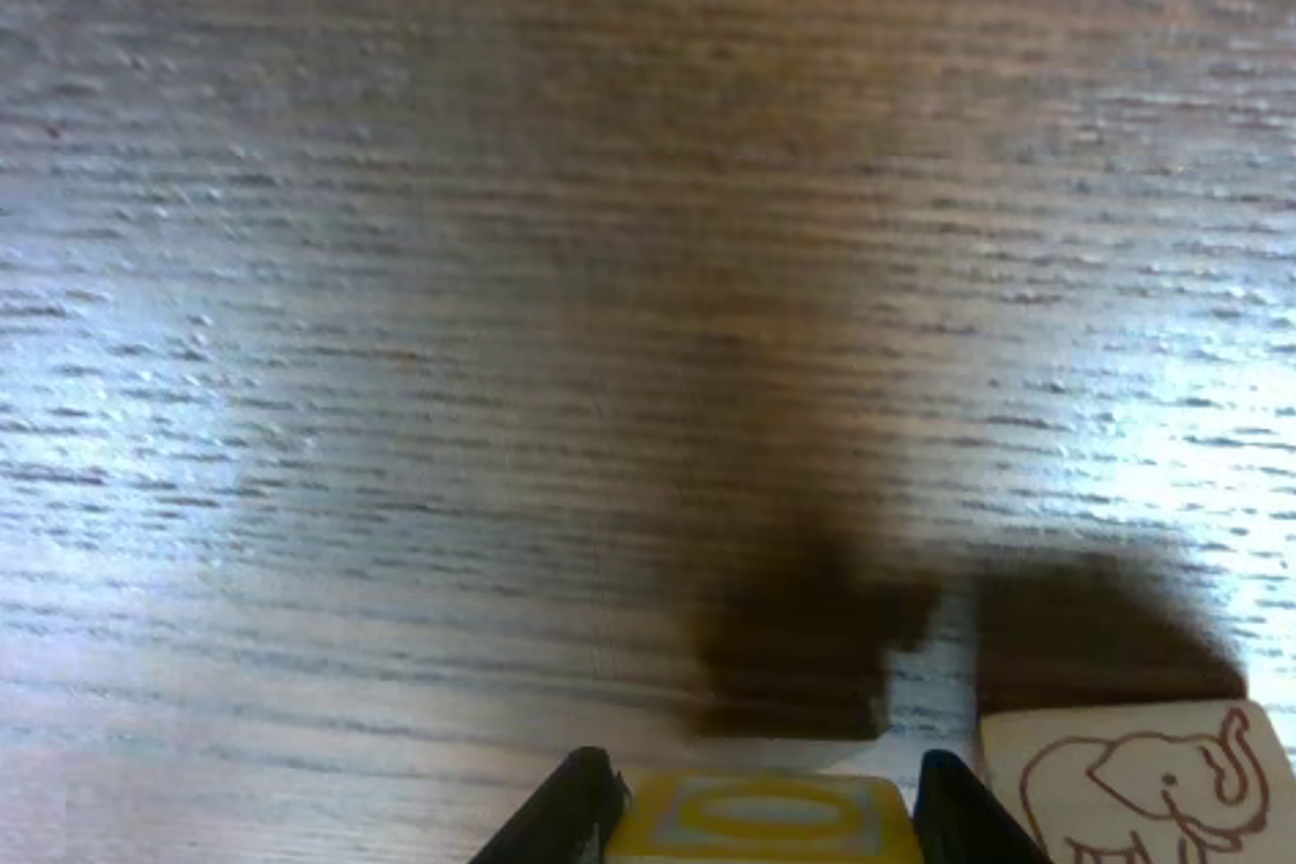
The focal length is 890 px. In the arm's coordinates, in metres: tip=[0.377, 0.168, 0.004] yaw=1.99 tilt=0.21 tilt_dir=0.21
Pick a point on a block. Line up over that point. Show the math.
Block: at (1152, 788)
Going straight down, the gripper lands at: (761, 703)
Error right in the picture ≈ 0.040 m
Error up in the picture ≈ 0.005 m (measured parallel to the ground, though from here the point appears below the landing spot)
Picture right, in the arm's axes = (cos(yaw), sin(yaw)) = (cos(1.99), sin(1.99)) = (-0.407, 0.913)
Picture up, in the arm's axes = (-sin(yaw), cos(yaw)) = (-0.913, -0.407)
Move = error right * picture right + error up * picture up = 0.040 * (-0.407, 0.913) + 0.005 * (-0.913, -0.407) = (-0.021, 0.034) m
New position = tip + move = (0.377, 0.168) + (-0.021, 0.034) = (0.356, 0.202) m
Length of the move = sqrt((-0.021)^2 + 0.034^2) = 0.040 m
Lined up before moving (within 0.02 m)? 0.040 >= 0.02, so no
